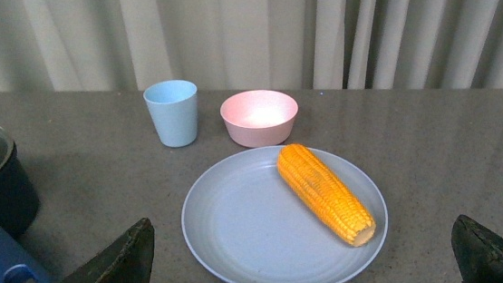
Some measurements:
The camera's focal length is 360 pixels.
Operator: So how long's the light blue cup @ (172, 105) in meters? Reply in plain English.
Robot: End to end, the light blue cup @ (172, 105) spans about 0.104 meters.
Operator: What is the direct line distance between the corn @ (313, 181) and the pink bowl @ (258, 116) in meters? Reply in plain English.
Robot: The corn @ (313, 181) and the pink bowl @ (258, 116) sit about 0.237 meters from each other.
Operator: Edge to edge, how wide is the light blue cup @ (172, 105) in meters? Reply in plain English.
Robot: To grasp the light blue cup @ (172, 105), the gripper must open about 0.067 meters.
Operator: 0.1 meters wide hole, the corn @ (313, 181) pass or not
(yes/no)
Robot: Yes
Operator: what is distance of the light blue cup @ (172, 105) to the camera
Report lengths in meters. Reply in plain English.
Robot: The estimated depth of the light blue cup @ (172, 105) from the camera is 0.507 meters.
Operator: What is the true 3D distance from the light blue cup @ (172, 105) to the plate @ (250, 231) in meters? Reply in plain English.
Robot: In the real scene, the light blue cup @ (172, 105) and the plate @ (250, 231) are separated by 0.217 meters, point to point.
